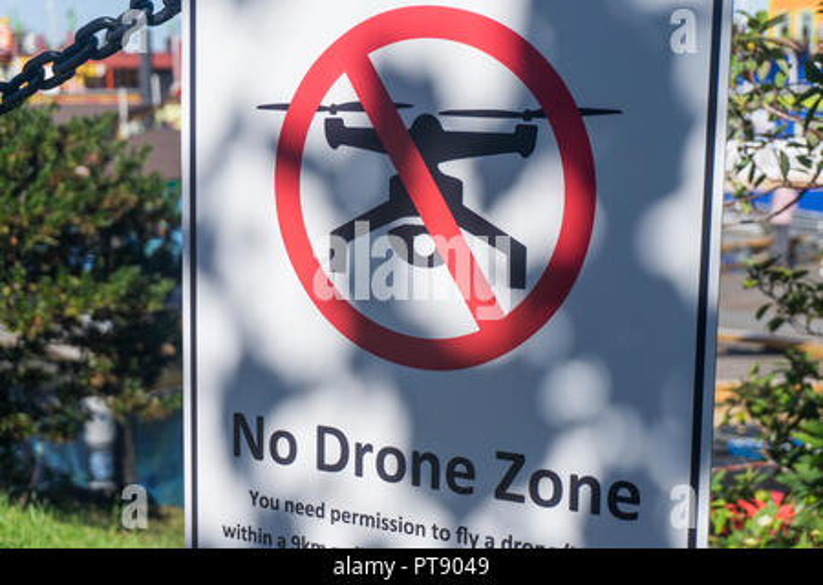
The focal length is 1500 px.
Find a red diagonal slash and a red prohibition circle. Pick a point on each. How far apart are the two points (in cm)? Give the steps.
Red diagonal slash: pixel (423, 191), depth: about 120.5 cm
Red prohibition circle: pixel (571, 163), depth: about 116.3 cm
Offset across the image: about 11.6 cm
Depth offset = 120.5 - 116.3 = 4.2 cm
Total distance = sqrt(offset across the image^2 + depth offset^2) = sqrt(11.6^2 + 4.2^2) = 12.3 cm
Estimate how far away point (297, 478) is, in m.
1.310
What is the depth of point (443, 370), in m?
1.228
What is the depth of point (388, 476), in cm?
127.2
